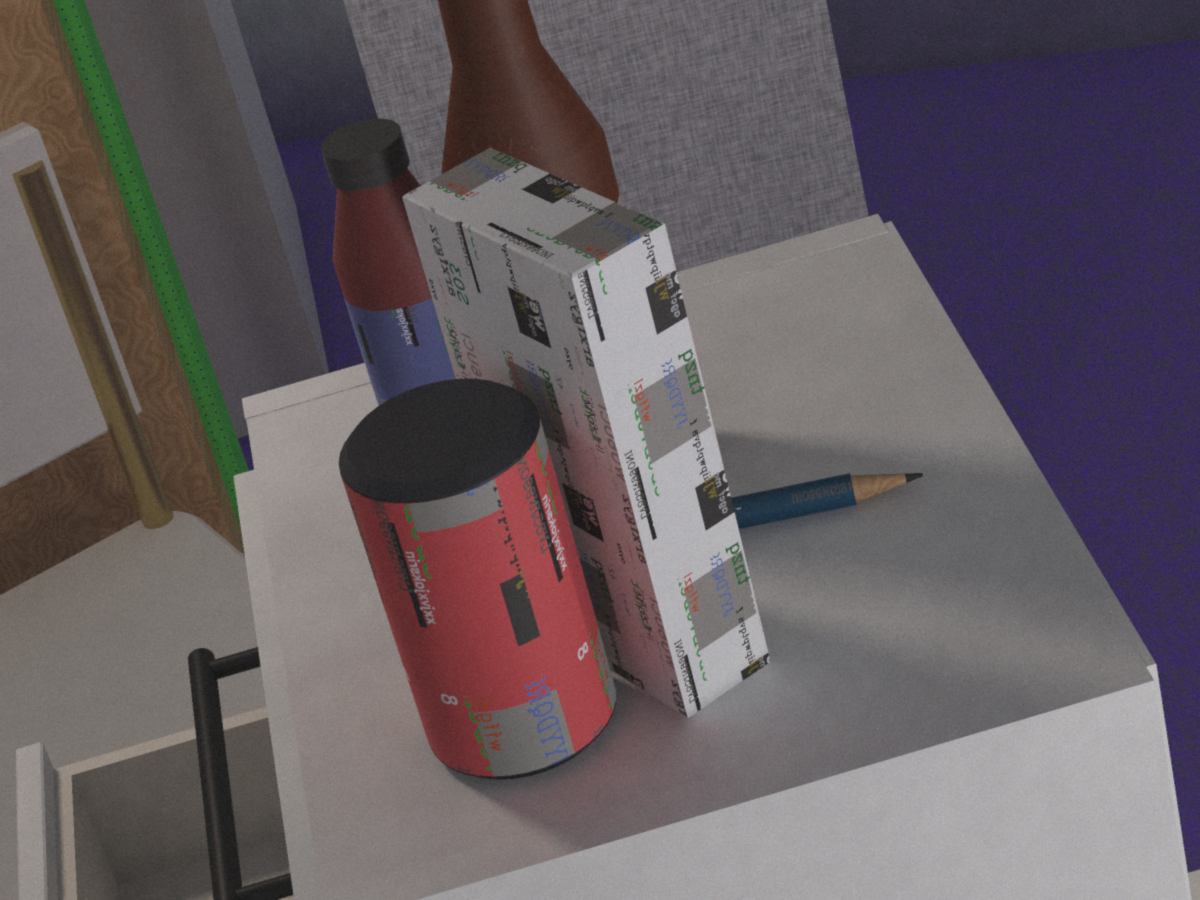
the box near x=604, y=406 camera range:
910 mm
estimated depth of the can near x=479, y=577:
922 mm
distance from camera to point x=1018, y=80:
3902 mm
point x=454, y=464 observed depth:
910 mm
